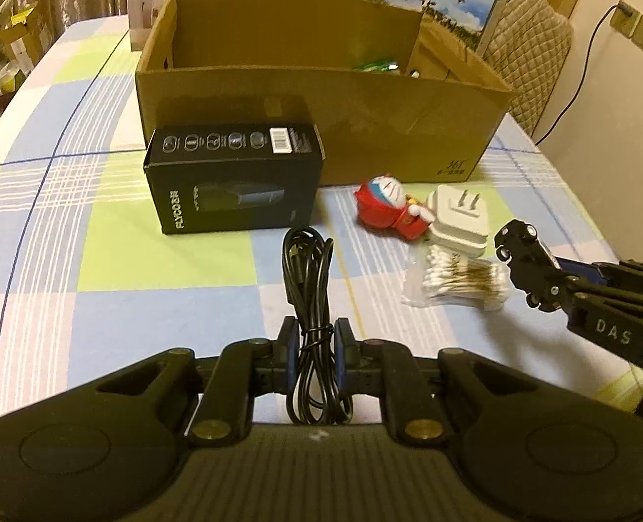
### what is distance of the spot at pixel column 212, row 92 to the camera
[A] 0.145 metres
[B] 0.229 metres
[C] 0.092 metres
[B] 0.229 metres

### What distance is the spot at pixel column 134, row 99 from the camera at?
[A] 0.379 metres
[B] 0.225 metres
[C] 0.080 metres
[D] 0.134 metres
[A] 0.379 metres

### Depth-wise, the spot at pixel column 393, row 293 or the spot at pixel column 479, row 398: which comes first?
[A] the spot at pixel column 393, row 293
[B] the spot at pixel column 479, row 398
[B] the spot at pixel column 479, row 398

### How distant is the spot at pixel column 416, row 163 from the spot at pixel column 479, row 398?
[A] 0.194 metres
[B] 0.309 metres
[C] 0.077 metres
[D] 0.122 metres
[B] 0.309 metres

